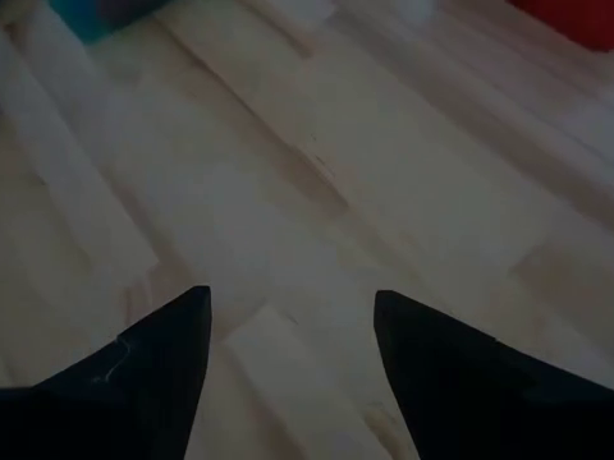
TCP correction for the red block at [600, 23] (cm): right 25, up 10
